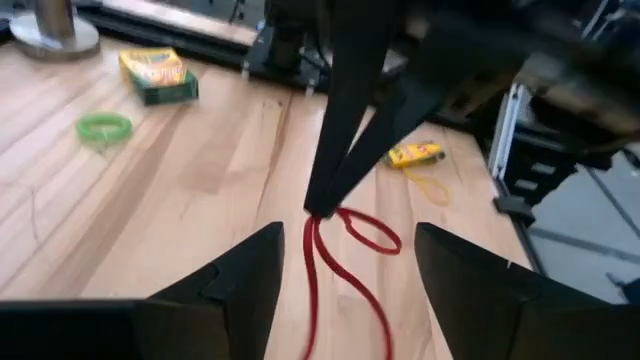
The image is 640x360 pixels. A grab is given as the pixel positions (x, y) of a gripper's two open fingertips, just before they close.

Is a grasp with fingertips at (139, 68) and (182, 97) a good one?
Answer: No

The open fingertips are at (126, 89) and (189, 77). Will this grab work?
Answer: Yes

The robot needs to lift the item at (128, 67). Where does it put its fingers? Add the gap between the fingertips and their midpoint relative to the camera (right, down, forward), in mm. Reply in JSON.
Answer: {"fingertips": [[133, 96], [200, 90]], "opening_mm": 86, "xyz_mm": [-209, -122, 438]}

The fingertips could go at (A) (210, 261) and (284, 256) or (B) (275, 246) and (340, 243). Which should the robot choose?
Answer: B

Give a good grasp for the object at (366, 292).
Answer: [[285, 256], [341, 236]]

